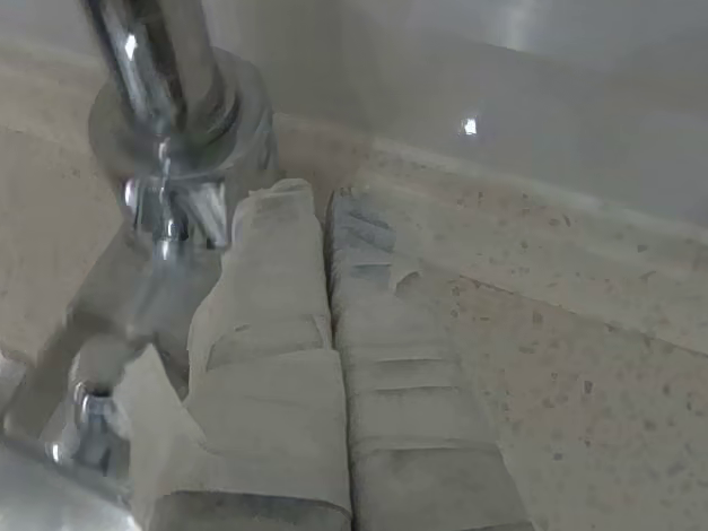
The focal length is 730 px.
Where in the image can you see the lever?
[113, 341]

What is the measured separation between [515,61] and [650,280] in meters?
0.085

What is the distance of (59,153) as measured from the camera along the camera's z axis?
30.1 cm

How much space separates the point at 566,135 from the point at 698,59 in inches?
1.56

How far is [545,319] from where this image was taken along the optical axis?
0.858 ft

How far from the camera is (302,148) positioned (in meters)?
0.255

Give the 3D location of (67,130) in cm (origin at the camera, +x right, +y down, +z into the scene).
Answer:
(-12.2, -5.8, 29.5)

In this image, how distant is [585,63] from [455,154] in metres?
0.051

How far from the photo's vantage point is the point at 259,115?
0.594 feet

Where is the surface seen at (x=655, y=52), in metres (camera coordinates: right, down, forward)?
(0.074, -0.053, 0.193)

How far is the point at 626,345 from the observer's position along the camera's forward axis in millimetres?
257

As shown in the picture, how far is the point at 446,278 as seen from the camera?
27.0 cm

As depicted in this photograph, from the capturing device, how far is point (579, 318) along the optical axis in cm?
26.1

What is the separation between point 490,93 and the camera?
21.8cm
